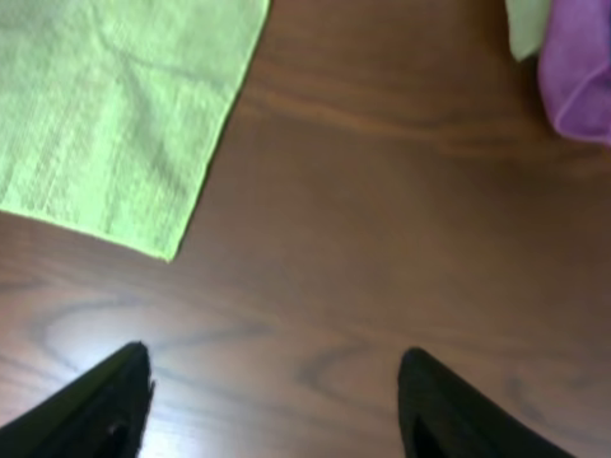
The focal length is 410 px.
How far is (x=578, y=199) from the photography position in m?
0.374

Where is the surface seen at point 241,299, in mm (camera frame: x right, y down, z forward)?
(-55, 60, 349)

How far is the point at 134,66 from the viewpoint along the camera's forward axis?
358mm

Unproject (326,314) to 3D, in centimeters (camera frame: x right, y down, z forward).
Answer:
(1.7, 7.3, 35.3)

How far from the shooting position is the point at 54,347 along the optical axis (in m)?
0.336

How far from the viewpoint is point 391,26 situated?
37.6cm

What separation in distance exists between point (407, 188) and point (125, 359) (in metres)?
0.318

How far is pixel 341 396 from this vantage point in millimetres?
348

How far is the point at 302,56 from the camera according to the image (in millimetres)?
369

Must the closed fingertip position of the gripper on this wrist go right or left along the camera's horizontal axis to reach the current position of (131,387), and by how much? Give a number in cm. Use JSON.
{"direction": "left", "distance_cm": 2.7}

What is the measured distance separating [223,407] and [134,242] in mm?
159

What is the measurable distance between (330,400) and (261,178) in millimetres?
196

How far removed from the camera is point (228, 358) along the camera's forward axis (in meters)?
0.345

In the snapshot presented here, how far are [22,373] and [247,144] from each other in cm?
27.6

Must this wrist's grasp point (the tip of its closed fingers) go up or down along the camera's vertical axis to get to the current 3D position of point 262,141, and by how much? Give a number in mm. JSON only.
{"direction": "up", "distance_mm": 111}

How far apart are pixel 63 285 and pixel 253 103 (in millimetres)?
230

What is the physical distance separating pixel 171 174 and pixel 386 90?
0.667 ft

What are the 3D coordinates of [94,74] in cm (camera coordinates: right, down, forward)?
(-19.0, -14.0, 35.6)

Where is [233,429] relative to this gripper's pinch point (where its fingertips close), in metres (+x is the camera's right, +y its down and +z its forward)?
(-0.053, 0.133, 0.246)

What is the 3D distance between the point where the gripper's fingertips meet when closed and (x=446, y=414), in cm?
3.9

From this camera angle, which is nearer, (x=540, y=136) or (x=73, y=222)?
(x=73, y=222)

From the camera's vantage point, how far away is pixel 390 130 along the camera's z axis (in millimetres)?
369

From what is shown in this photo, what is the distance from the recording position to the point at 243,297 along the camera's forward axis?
34.9 cm

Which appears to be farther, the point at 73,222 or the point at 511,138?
the point at 511,138
